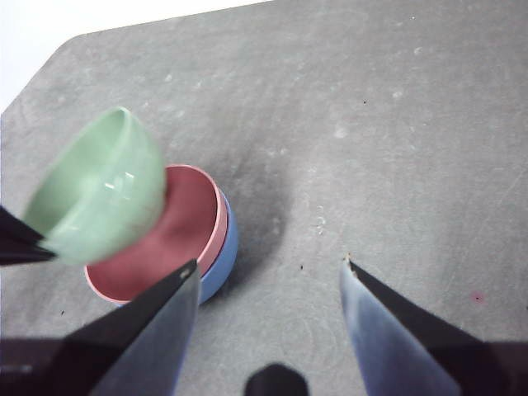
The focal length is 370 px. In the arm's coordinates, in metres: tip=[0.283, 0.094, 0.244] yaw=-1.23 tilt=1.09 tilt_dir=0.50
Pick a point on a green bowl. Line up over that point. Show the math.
Green bowl: at (95, 193)
Going straight down, the gripper lands: below the picture
Offset right in the picture ≈ -0.147 m
Offset up in the picture ≈ 0.109 m
Picture right, in the arm's axes = (cos(yaw), sin(yaw)) = (cos(-1.23), sin(-1.23)) = (0.334, -0.942)
Picture up, in the arm's axes = (-sin(yaw), cos(yaw)) = (0.942, 0.334)
Move = offset right · picture right + offset up · picture up = -0.147 · (0.334, -0.942) + 0.109 · (0.942, 0.334) = (0.054, 0.175) m
New position = tip + move = (0.283, 0.094) + (0.054, 0.175) = (0.337, 0.269) m
Length of the move = √(0.054² + 0.175²) = 0.183 m
Already lined up (within 0.02 m)? 0.183 ≥ 0.02, so no
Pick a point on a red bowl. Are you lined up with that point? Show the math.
Red bowl: at (156, 244)
Going straight down, the gripper lands: below the picture
Offset right in the picture ≈ -0.191 m
Offset up in the picture ≈ 0.163 m
Picture right, in the arm's axes = (cos(yaw), sin(yaw)) = (cos(-1.23), sin(-1.23)) = (0.334, -0.942)
Picture up, in the arm's axes = (-sin(yaw), cos(yaw)) = (0.942, 0.334)
Move = offset right · picture right + offset up · picture up = -0.191 · (0.334, -0.942) + 0.163 · (0.942, 0.334) = (0.090, 0.234) m
New position = tip + move = (0.283, 0.094) + (0.090, 0.234) = (0.373, 0.328) m
Length of the move = √(0.090² + 0.234²) = 0.251 m
Lined up (within 0.02 m)? 0.251 ≥ 0.02, so no
